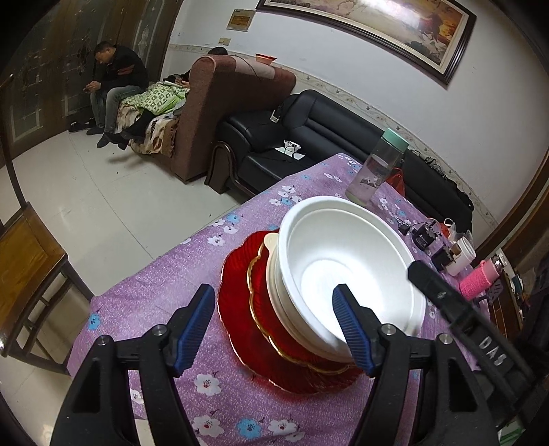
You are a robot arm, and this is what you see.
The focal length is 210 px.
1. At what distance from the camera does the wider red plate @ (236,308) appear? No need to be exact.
Roughly 18 centimetres.
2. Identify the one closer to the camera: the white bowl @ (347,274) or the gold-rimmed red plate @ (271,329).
The gold-rimmed red plate.
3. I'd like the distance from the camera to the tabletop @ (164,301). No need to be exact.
Roughly 19 centimetres.
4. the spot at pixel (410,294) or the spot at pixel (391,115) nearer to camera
The spot at pixel (410,294).
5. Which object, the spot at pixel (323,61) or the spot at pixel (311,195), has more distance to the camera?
The spot at pixel (323,61).
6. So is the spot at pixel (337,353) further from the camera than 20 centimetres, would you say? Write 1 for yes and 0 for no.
0
